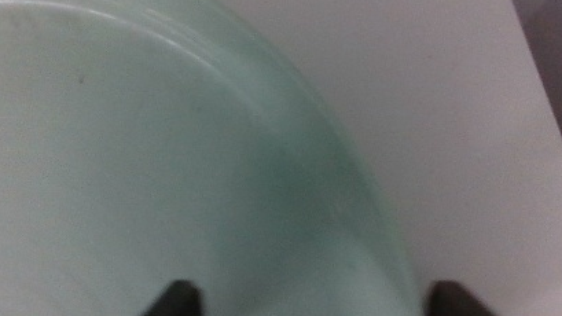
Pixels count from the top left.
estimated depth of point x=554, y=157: 12.9 centimetres
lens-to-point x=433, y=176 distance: 13.2 centimetres
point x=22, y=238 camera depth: 13.8 centimetres
